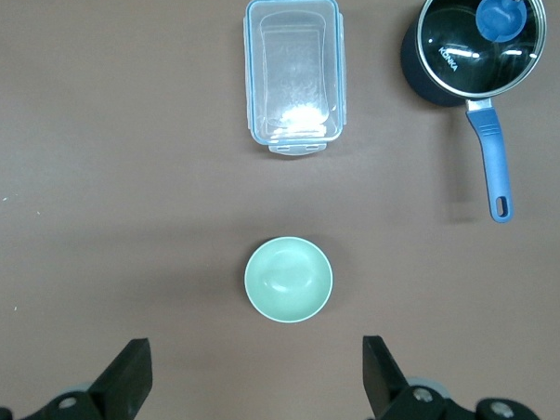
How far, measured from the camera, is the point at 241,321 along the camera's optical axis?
604 mm

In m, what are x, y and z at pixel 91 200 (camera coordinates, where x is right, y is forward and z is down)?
(-0.310, 0.590, -0.016)

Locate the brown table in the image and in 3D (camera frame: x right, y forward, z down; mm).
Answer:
(111, 174), at (-275, 586, -58)

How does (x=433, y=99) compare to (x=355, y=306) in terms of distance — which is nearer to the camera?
(x=433, y=99)

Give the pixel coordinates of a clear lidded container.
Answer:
(293, 74)

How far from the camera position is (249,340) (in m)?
0.607

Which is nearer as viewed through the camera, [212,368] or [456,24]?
[456,24]

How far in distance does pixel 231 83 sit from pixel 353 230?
307mm

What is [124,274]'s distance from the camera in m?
0.600

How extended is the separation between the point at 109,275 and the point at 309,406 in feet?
1.341

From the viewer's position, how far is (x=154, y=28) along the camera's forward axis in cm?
56.5

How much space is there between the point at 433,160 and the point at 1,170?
0.705 metres

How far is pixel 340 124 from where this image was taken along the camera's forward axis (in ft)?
1.674

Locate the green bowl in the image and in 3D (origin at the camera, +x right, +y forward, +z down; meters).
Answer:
(289,279), at (0.015, 0.585, 0.113)

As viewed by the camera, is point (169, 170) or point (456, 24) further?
point (169, 170)

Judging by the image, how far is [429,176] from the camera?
57.9 centimetres

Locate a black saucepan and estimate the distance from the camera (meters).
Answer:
(473, 45), 0.476 meters

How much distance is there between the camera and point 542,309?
0.593 meters

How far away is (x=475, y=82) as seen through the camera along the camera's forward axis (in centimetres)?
48.7

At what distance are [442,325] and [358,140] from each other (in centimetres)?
34.0

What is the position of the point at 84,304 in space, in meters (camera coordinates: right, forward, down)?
(-0.331, 0.605, 0.160)
